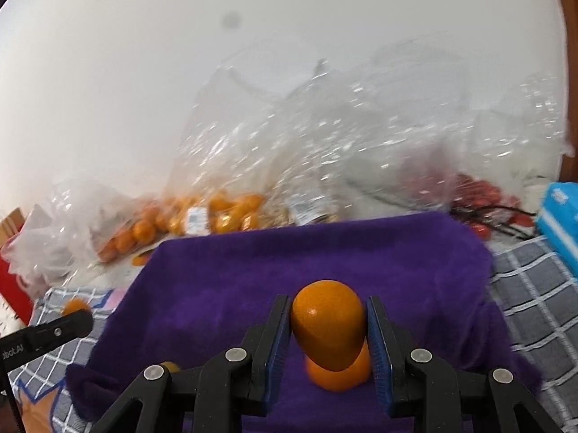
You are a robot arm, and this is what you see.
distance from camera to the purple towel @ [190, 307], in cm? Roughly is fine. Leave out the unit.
25
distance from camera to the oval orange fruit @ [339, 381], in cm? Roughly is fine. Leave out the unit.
15
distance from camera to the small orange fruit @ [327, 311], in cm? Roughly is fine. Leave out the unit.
10
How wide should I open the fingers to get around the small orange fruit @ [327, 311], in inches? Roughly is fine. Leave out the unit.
1
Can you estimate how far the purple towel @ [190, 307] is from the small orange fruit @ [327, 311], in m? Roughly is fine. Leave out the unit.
0.21
